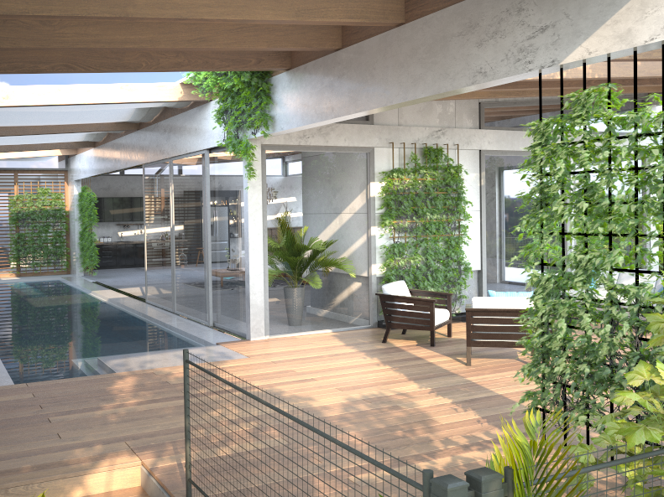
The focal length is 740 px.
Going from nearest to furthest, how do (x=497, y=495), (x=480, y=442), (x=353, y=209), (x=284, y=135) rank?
(x=497, y=495)
(x=480, y=442)
(x=284, y=135)
(x=353, y=209)

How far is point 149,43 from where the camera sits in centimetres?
667

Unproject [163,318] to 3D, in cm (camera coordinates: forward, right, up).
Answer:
(1245, -284, -117)

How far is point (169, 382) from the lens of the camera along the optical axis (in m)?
7.61

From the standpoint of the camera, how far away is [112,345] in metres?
10.2

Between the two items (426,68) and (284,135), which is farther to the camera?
(284,135)

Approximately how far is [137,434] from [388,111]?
6669mm

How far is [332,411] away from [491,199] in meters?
6.53

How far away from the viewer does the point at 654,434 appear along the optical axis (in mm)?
2524

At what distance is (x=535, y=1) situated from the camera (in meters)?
5.29

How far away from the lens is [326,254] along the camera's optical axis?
1061 centimetres

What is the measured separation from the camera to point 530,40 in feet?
17.5

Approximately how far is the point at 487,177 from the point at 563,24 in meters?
7.00

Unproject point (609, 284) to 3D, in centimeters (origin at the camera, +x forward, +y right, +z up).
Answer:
(491, 179, -23)

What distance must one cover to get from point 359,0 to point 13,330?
8206 millimetres

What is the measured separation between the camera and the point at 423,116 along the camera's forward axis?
11.3 m

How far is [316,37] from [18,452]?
15.5 ft

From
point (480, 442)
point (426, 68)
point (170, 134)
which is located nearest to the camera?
point (480, 442)

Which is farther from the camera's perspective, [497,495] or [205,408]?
[205,408]

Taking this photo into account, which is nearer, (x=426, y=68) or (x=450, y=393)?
(x=426, y=68)

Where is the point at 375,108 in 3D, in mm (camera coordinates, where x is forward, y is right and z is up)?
(7121, 416, 1343)

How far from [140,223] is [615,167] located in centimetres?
2122

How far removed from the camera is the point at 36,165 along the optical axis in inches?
833
